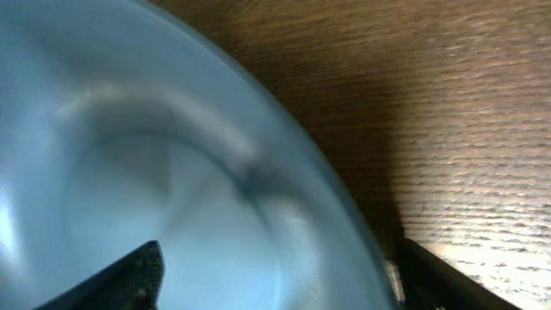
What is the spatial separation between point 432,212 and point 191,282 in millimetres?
97

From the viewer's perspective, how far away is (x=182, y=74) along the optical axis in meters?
0.099

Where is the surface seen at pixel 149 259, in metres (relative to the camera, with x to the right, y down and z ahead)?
(-0.035, 0.030, 0.078)

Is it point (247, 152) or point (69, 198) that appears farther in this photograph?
point (69, 198)

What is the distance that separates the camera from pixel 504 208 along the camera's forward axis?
0.086 meters

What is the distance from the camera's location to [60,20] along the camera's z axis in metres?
0.105

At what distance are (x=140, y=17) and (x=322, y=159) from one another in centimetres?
8.3

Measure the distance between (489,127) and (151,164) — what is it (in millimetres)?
116

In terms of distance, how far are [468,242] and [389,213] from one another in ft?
0.085

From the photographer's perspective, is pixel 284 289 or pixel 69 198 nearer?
pixel 284 289

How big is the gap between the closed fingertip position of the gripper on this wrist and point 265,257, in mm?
11

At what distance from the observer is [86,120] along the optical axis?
4.52 inches

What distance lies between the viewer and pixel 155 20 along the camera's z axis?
0.101 m

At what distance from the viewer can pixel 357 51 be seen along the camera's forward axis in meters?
0.089

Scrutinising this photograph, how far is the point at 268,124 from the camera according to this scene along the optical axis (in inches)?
3.78

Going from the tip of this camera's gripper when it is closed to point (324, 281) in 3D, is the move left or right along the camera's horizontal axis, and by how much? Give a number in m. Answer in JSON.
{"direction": "right", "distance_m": 0.018}

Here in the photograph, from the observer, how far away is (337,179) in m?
0.096

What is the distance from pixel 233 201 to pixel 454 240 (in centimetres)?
7.6

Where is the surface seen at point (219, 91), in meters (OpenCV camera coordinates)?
(-0.019, -0.022, 0.098)

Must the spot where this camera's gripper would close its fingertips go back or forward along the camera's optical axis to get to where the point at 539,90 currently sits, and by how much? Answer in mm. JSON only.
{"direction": "back", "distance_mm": 18}

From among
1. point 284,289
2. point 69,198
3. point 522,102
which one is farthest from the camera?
point 69,198

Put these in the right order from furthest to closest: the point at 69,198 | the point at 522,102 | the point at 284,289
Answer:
the point at 69,198 > the point at 284,289 > the point at 522,102

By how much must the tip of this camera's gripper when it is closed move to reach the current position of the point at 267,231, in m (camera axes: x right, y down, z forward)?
(-0.002, -0.007, 0.007)

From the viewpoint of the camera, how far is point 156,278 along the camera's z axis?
8.2 centimetres

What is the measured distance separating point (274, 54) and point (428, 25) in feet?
0.157

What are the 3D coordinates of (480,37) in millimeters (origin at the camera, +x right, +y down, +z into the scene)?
(59, -33, 79)
